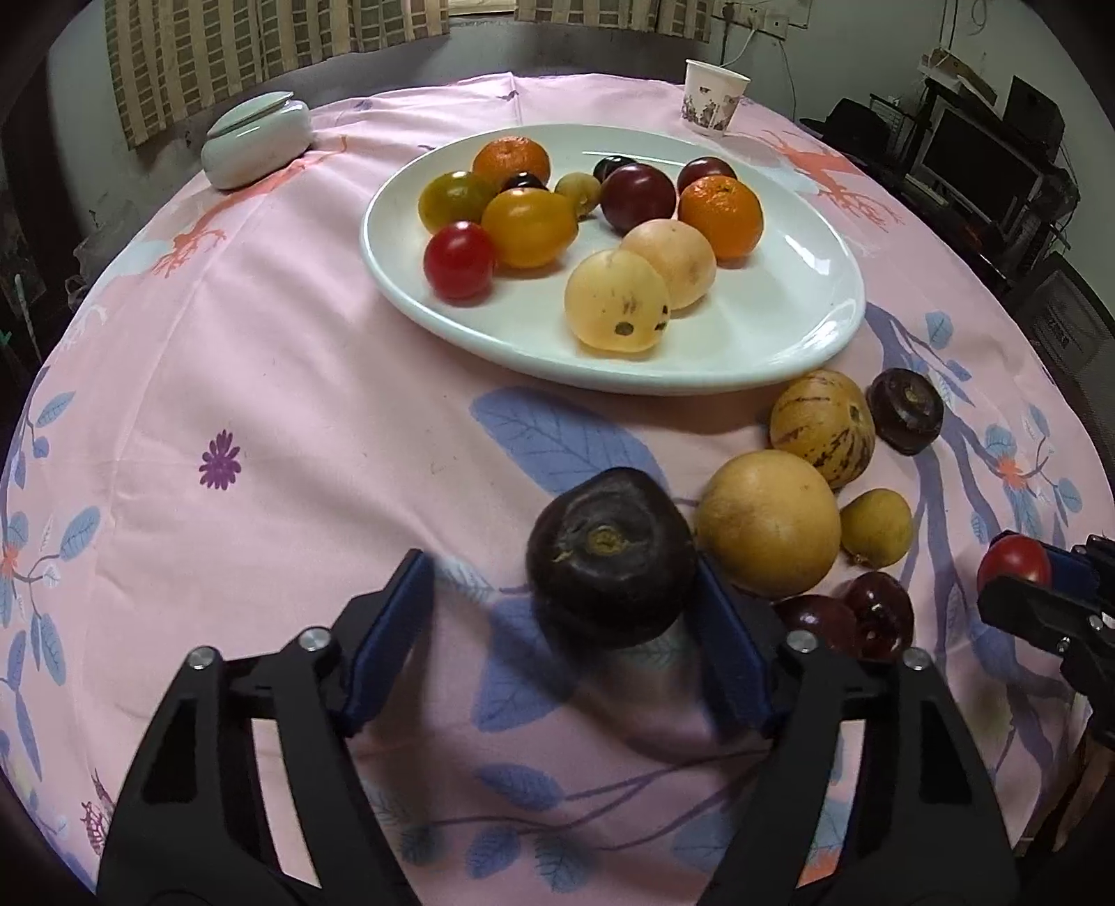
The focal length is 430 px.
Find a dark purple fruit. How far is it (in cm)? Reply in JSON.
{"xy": [611, 557], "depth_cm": 10.2}
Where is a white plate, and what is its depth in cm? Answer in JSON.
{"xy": [780, 328], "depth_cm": 17.3}
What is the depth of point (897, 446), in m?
0.146
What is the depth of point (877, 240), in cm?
24.7
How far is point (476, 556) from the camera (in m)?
0.122
